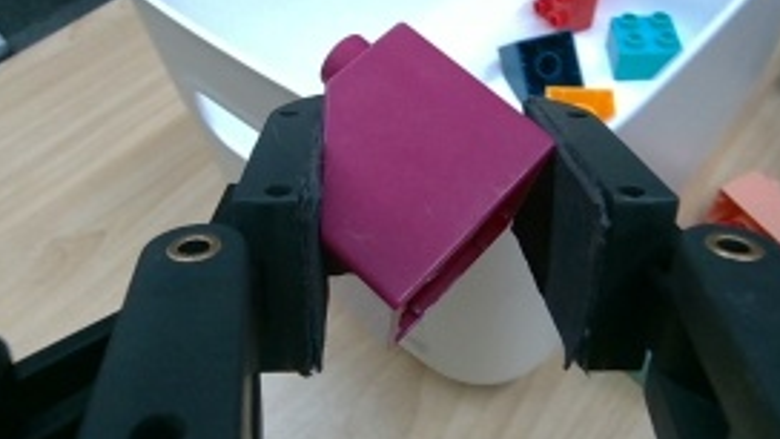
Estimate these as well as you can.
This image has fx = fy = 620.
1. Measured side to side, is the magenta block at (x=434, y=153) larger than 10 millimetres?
Yep.
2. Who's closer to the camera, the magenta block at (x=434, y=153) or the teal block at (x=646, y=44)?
The magenta block.
